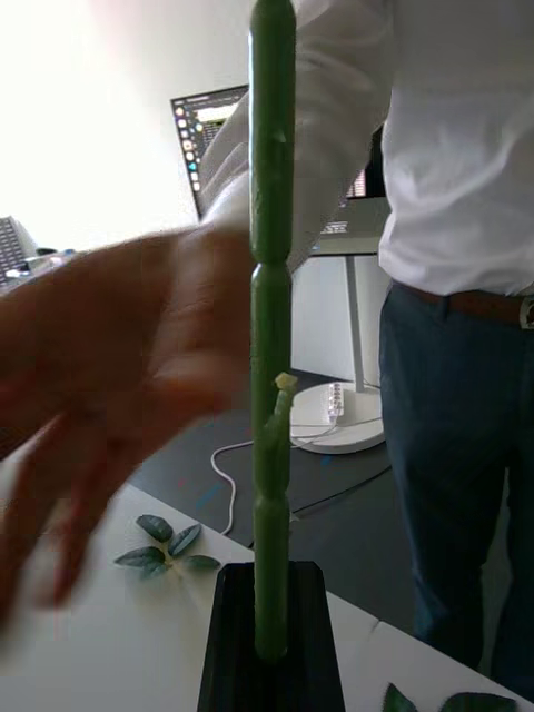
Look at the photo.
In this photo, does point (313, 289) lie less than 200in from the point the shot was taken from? Yes.
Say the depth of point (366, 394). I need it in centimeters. 209.3cm.
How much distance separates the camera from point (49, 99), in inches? 105.8in.
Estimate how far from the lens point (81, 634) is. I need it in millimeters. 450mm.
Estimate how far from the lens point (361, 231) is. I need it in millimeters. 1591mm.
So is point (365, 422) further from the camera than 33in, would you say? Yes.
